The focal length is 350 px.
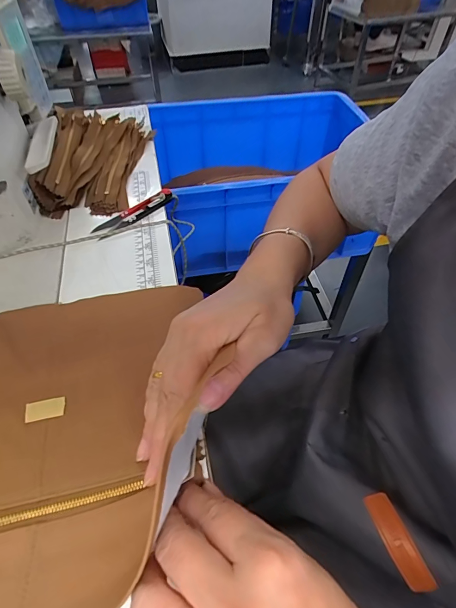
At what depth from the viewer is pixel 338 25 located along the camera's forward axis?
2.185 metres

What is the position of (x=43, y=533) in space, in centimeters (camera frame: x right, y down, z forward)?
(-10.9, 13.6, 21.0)

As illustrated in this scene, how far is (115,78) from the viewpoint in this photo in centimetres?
230.1

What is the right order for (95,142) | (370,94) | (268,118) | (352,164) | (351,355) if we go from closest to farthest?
(352,164), (351,355), (95,142), (268,118), (370,94)

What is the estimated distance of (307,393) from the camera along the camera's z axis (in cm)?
42.8

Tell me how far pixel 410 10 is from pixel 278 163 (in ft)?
5.608

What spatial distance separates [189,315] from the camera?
0.752ft

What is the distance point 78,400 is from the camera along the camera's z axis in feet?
0.863

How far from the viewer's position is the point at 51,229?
397mm

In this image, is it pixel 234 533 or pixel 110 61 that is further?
pixel 110 61

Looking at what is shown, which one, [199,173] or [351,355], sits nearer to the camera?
[351,355]

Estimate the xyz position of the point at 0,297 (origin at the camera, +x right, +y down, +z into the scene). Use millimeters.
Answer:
(-213, -6, 332)

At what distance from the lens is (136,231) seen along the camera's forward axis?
1.286ft

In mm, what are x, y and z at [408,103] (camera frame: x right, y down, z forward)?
(144, -161, 284)

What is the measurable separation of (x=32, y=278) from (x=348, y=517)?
36.5 cm

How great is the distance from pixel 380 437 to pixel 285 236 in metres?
0.205

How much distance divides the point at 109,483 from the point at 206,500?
75mm

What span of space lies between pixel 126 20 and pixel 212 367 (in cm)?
235.5

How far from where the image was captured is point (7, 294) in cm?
33.6

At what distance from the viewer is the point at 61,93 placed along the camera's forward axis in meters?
2.245

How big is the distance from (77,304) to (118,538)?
0.644ft

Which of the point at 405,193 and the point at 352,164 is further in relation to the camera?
the point at 352,164

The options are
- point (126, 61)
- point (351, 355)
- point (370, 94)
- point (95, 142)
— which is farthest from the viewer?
point (126, 61)
